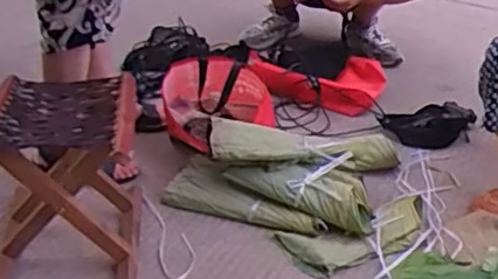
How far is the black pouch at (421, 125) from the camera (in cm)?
194.4
